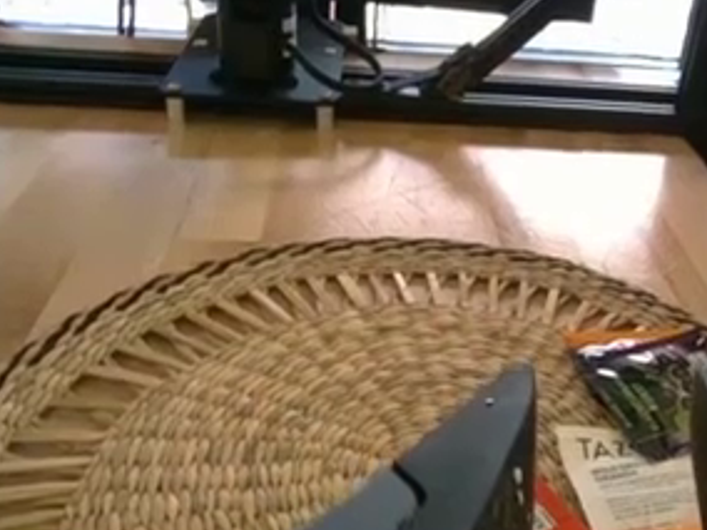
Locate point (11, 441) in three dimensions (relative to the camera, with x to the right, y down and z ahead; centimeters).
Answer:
(-12.7, 6.7, 34.1)

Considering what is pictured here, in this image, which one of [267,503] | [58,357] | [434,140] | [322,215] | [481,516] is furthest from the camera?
[434,140]

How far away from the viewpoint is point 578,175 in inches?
22.52

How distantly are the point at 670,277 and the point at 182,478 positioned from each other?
0.290m

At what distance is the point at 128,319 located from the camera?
40.5 cm

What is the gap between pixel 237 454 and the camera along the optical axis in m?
0.331

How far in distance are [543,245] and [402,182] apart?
0.375ft

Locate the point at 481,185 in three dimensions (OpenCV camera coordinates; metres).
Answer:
(0.089, -0.055, 0.551)

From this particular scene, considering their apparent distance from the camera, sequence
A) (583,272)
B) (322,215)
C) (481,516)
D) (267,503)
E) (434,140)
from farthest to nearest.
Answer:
1. (434,140)
2. (322,215)
3. (583,272)
4. (267,503)
5. (481,516)

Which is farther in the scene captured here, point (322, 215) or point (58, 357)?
point (322, 215)

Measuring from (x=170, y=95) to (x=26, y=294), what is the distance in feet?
0.756

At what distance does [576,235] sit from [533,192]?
6.2 centimetres

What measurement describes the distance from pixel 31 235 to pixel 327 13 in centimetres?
32.8

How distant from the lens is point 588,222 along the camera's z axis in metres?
0.508

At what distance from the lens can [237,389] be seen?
1.198 feet

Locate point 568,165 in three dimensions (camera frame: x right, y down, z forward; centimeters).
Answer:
(16.1, -7.5, 58.5)

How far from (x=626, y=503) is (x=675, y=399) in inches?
2.66

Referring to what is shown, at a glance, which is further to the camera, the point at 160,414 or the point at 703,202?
the point at 703,202

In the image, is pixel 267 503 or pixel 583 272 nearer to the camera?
pixel 267 503

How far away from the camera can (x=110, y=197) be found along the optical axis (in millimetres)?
522

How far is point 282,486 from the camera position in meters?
0.317

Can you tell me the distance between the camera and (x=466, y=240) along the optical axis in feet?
1.593

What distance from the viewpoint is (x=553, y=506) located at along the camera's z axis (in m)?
0.294
